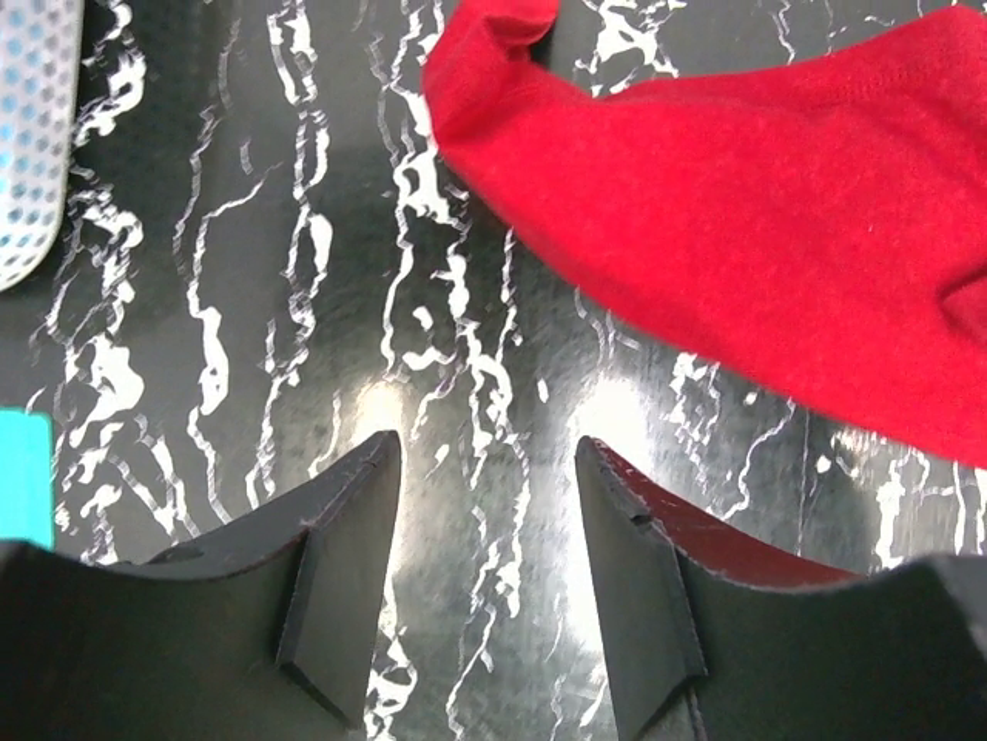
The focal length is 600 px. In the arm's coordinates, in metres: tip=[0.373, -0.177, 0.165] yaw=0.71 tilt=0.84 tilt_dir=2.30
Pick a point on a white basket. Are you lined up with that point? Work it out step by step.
White basket: at (39, 30)
Going straight down, the gripper lands at: (499, 406)
Gap right in the image ≈ -0.196 m
Gap up in the image ≈ 0.162 m
Image right, in the arm's axes = (cos(yaw), sin(yaw)) = (cos(0.71), sin(0.71)) = (0.758, 0.652)
Image up, in the arm's axes = (-sin(yaw), cos(yaw)) = (-0.652, 0.758)
Move = gap right × image right + gap up × image up = -0.196 × (0.758, 0.652) + 0.162 × (-0.652, 0.758) = (-0.254, -0.005) m
Goal = tip + move = (0.373, -0.177) + (-0.254, -0.005) = (0.119, -0.182) m
Length of the move = √((-0.254)² + (-0.005)²) = 0.254 m
Lined up (within 0.02 m)? 0.254 ≥ 0.02, so no
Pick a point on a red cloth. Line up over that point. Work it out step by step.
Red cloth: at (782, 219)
Going straight down, the gripper lands at: (499, 406)
Gap right in the image ≈ 0.124 m
Gap up in the image ≈ 0.086 m
Image right, in the arm's axes = (cos(yaw), sin(yaw)) = (cos(0.71), sin(0.71)) = (0.758, 0.652)
Image up, in the arm's axes = (-sin(yaw), cos(yaw)) = (-0.652, 0.758)
Move = gap right × image right + gap up × image up = 0.124 × (0.758, 0.652) + 0.086 × (-0.652, 0.758) = (0.038, 0.146) m
Goal = tip + move = (0.373, -0.177) + (0.038, 0.146) = (0.411, -0.031) m
Length of the move = √(0.038² + 0.146²) = 0.151 m
Lined up before moving (within 0.02 m)? 0.151 ≥ 0.02, so no
